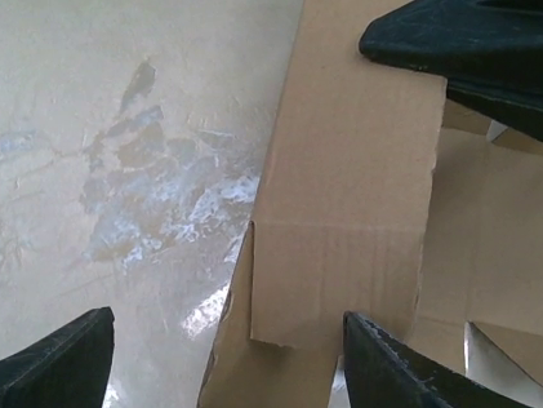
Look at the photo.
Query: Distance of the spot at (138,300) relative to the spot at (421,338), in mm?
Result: About 141 millimetres apart.
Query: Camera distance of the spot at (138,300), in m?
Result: The spot at (138,300) sits about 0.244 metres away.
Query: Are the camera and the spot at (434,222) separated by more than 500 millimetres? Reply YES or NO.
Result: NO
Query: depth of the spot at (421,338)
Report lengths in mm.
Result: That's 246 millimetres.
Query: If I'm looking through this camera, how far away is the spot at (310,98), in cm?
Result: Around 17.9 centimetres.
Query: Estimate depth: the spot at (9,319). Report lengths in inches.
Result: That's 9.3 inches.
